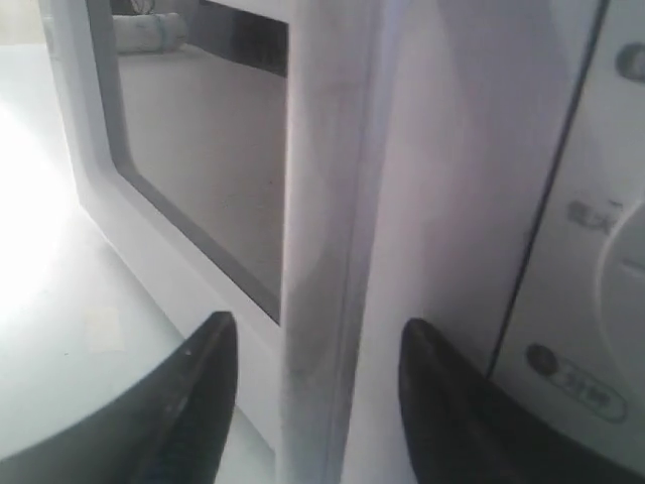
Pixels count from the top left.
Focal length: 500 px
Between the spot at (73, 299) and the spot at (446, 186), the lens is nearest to the spot at (446, 186).
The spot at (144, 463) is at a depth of 6.1 centimeters.
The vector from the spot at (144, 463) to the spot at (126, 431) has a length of 1.0 centimeters.
